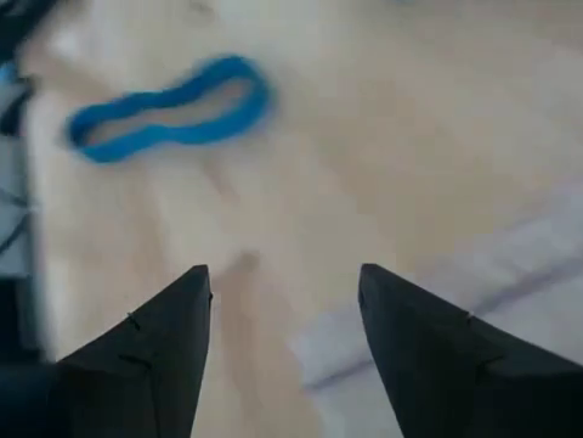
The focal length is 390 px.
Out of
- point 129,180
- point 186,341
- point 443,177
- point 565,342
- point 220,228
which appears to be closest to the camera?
point 186,341

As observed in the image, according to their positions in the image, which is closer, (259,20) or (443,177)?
(443,177)

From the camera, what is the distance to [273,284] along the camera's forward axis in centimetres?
16.1

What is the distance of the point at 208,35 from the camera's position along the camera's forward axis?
0.786 ft

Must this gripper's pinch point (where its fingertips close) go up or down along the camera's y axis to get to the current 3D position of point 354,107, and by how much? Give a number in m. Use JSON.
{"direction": "up", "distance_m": 0.067}

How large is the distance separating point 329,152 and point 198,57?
0.398ft

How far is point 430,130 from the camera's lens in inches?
6.03

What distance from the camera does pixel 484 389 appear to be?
63 millimetres

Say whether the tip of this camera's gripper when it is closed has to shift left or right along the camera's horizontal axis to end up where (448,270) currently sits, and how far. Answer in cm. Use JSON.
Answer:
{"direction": "right", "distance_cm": 5.0}

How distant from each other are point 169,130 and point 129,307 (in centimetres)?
9.9

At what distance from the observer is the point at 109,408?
40 millimetres

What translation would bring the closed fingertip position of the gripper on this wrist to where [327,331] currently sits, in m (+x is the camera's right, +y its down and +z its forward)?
(0.012, 0.022, 0.035)

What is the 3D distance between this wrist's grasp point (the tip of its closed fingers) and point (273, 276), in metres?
0.053

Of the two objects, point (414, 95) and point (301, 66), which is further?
point (301, 66)

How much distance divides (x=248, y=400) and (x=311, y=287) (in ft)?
0.162

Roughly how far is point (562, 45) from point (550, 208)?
6.0 centimetres

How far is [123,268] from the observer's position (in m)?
0.205

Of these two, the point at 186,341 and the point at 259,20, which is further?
the point at 259,20

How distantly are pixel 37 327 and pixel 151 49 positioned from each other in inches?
7.73

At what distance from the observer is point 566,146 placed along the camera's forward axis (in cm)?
13.1

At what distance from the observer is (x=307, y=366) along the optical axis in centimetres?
14.4

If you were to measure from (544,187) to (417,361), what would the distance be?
82mm

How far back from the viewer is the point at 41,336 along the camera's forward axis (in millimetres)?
217

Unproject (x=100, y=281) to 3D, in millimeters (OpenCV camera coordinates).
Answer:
(-107, 35, 210)

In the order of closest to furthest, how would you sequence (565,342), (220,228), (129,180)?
(565,342)
(220,228)
(129,180)

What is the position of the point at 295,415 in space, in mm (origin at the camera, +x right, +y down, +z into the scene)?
(1, 70, 139)

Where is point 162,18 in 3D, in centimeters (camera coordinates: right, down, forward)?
(-9.3, -14.3, 27.3)
